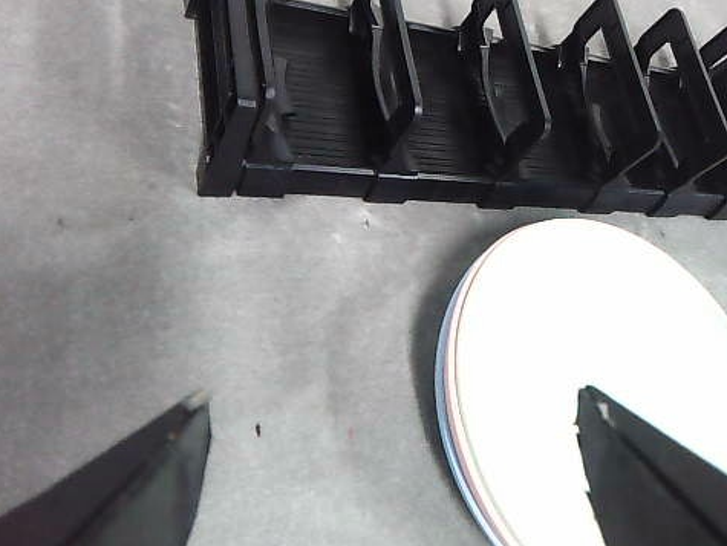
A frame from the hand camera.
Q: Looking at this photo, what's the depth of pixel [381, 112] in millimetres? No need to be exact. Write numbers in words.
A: Three hundred sixty-five millimetres
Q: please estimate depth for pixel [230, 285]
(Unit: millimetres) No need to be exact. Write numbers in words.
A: Three hundred twenty-seven millimetres
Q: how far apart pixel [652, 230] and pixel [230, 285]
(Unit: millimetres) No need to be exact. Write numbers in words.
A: Two hundred eighty-six millimetres
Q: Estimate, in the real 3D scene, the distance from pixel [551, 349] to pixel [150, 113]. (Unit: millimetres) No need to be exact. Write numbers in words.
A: Two hundred forty-three millimetres
